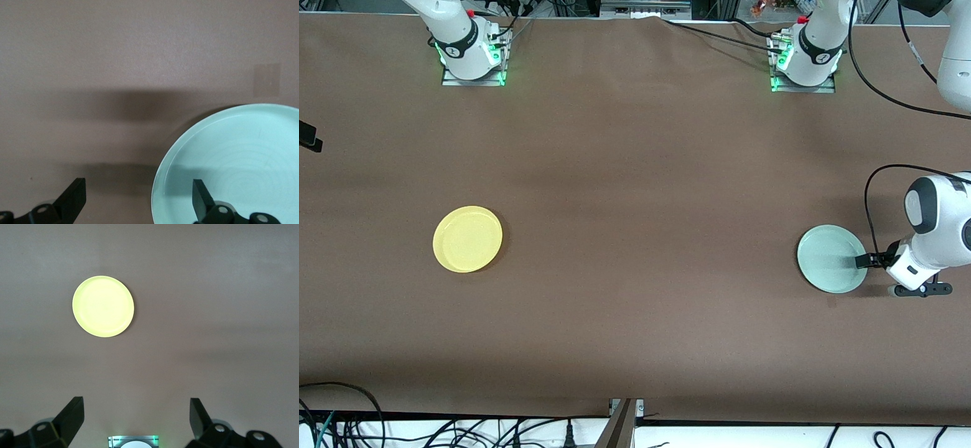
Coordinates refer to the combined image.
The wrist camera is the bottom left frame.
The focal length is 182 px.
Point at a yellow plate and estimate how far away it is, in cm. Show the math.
Position in the image: (103, 306)
Edge pixels: (72, 306), (134, 306)
Size in pixels = 134 - 72 = 62 px
Actual size: about 18.6 cm
Depth = focal length * actual size / size in pixels = 182 * 18.6 / 62 = 54.6 cm
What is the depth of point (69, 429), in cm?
12.4
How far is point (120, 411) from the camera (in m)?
0.663
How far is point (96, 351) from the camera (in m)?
0.600
